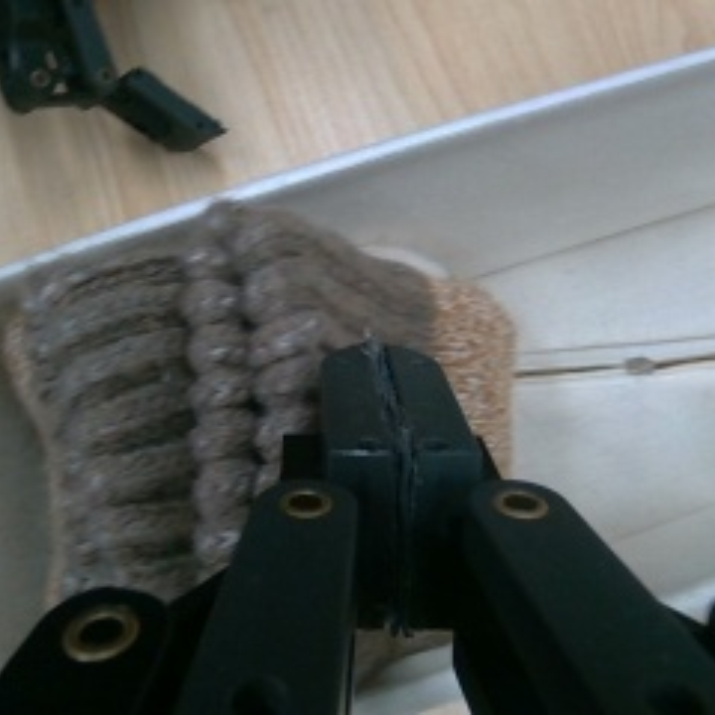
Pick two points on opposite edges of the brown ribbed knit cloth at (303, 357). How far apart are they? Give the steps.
Physical size ≈ 11.3 cm
Edges: (48, 458), (478, 289)
Size in the image = √((478 - 48)² + (458 - 289)²) = 462 px
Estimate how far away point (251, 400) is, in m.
0.103
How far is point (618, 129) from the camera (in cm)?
16.1
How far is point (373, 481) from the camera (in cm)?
7.8
